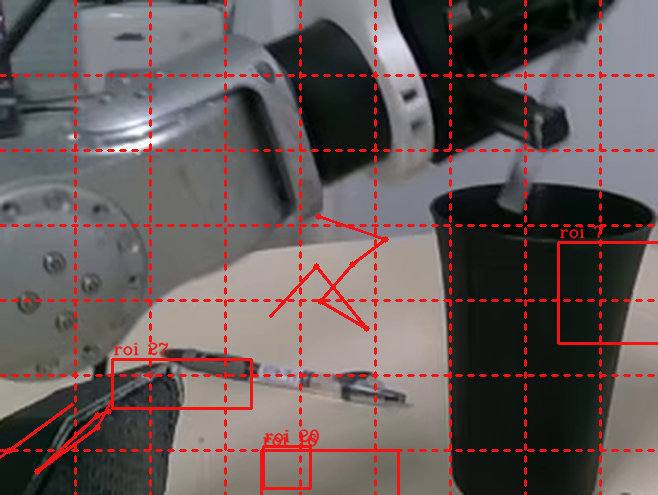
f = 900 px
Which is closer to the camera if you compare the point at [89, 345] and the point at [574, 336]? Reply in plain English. The nearer one is the point at [89, 345].
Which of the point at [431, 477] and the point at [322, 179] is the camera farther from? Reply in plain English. The more distant is the point at [431, 477].
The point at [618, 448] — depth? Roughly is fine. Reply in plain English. 38 centimeters, roughly.
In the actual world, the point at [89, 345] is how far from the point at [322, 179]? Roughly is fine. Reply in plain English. It comes to 8 centimeters.
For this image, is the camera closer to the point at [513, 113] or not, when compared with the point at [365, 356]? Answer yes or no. yes
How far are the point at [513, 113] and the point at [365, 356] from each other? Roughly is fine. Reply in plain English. ~24 centimeters
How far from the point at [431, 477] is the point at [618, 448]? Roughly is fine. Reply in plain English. Roughly 9 centimeters.
